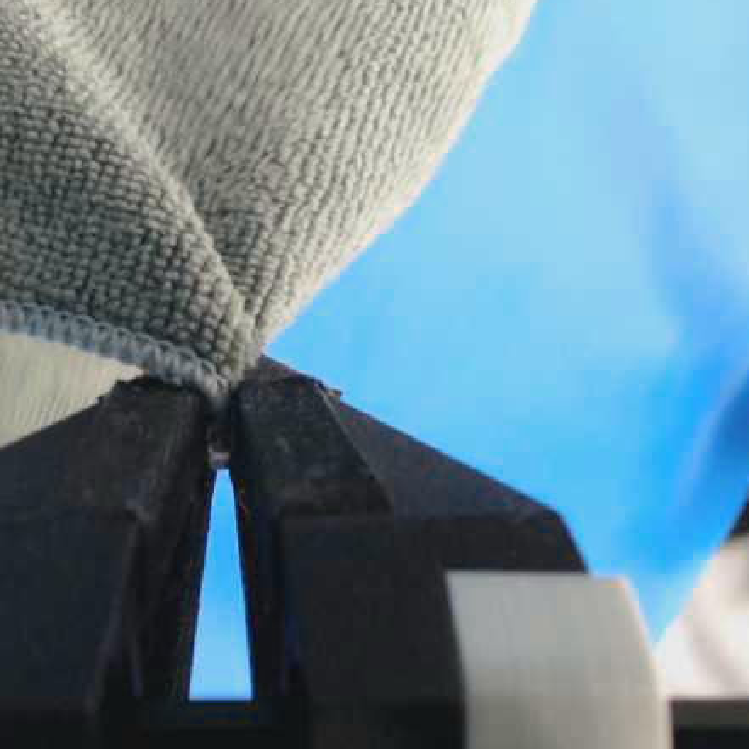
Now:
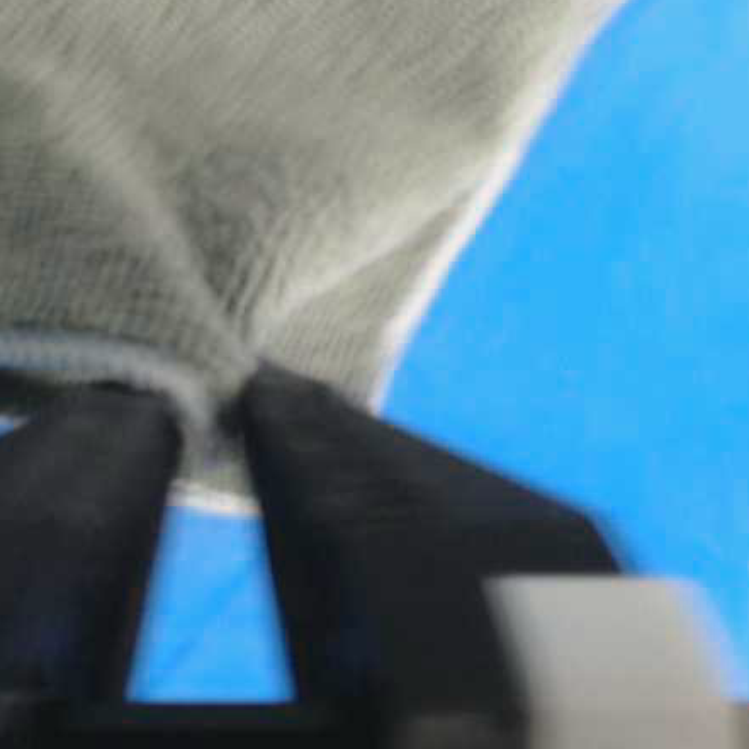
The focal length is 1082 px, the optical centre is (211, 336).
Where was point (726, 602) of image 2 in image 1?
hidden
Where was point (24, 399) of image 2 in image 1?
moved
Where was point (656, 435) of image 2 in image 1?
hidden
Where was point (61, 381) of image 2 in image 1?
moved
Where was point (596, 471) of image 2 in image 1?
hidden
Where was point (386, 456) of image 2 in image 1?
on the gripper
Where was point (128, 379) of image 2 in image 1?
moved
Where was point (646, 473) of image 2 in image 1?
hidden
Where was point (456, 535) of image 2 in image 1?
on the gripper
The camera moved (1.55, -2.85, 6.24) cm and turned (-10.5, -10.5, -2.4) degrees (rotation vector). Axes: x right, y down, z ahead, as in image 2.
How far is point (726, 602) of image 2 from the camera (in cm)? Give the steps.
In image 1: hidden, so can't triangulate
Depth by eye ≈ 31.0 cm
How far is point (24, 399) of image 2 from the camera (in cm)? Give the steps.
In image 1: it moved, so can't triangulate
Depth by eye ≈ 16.0 cm
